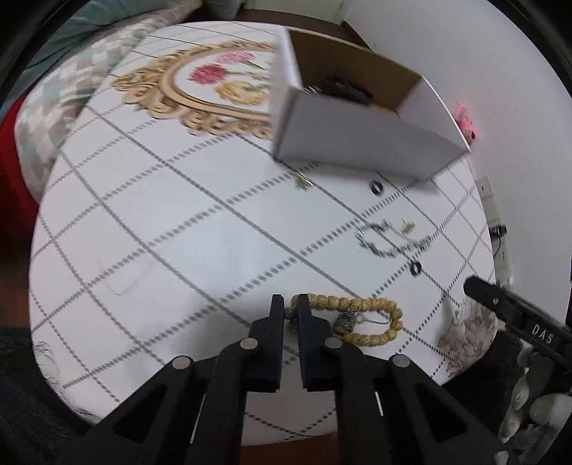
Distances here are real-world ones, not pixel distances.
**Question:** Tell me the distance between the point at (225, 236) and the point at (106, 174).
**Answer:** About 123 mm, straight-line.

**Question:** Give me the depth of the point at (438, 164).
**Answer:** Looks like 172 mm.

**Question:** How far away does the point at (335, 91) sit from the point where this was shot?
**Answer:** Around 170 mm.

